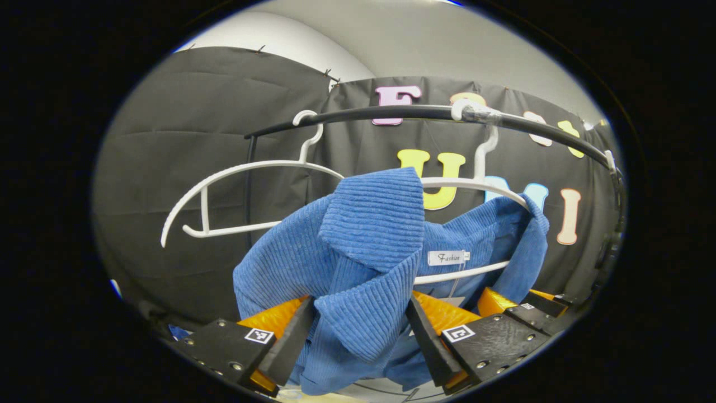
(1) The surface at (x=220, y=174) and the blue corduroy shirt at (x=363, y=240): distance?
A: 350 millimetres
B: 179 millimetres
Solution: B
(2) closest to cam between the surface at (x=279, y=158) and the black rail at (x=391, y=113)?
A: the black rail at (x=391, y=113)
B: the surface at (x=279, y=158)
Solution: A
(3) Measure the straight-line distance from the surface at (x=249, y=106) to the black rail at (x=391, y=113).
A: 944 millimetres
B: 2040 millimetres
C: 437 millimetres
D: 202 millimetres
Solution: A
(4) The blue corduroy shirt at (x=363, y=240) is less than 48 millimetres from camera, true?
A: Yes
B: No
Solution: B
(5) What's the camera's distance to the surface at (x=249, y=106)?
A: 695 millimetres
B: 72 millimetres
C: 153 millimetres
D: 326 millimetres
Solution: A
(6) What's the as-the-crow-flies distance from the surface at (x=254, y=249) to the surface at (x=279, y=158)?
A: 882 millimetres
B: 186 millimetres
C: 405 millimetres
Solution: A
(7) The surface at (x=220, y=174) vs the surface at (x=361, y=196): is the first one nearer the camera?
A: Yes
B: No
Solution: B
